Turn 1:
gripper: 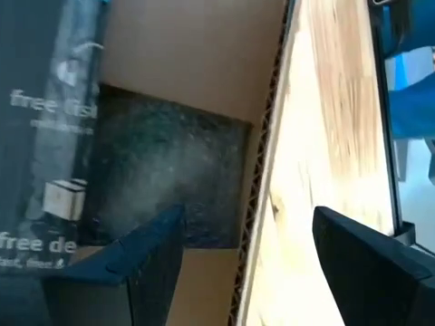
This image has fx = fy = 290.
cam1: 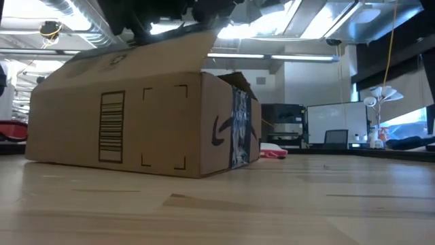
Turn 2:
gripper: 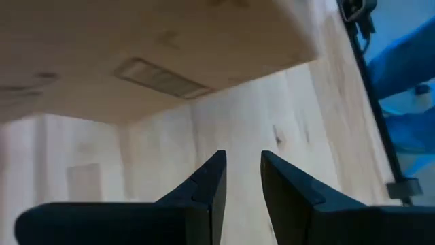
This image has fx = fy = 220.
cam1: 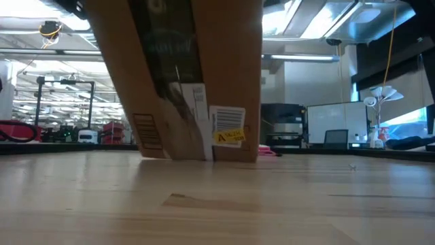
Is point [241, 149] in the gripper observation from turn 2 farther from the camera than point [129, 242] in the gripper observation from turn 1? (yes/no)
yes
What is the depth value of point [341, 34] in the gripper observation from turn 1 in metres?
0.320 metres
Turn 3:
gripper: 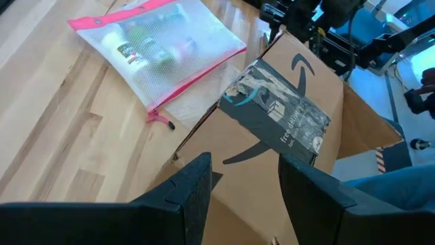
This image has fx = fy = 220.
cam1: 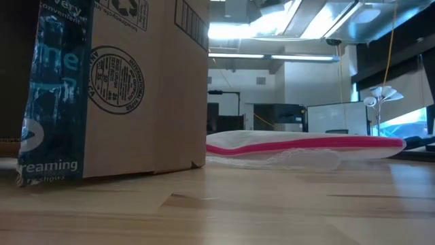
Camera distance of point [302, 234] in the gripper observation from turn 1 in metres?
0.320 metres
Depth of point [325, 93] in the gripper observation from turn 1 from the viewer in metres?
0.316 metres
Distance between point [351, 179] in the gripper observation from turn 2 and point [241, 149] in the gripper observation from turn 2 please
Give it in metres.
0.183 metres
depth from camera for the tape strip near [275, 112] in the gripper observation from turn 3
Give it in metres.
0.207 metres
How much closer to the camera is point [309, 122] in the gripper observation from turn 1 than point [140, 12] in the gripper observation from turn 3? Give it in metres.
0.184 metres
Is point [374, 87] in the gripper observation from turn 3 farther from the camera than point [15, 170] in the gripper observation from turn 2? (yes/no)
yes
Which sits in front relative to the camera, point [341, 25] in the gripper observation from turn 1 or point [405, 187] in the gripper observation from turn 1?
point [341, 25] in the gripper observation from turn 1
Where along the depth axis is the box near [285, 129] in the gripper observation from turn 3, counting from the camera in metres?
0.205 metres
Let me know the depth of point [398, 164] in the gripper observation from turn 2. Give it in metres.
0.361 metres
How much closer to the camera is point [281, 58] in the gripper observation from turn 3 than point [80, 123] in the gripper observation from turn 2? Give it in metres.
0.074 metres
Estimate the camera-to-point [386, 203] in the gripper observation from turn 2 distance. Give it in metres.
0.345 metres
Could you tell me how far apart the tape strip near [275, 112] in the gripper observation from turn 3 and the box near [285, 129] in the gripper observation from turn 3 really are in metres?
0.018 metres
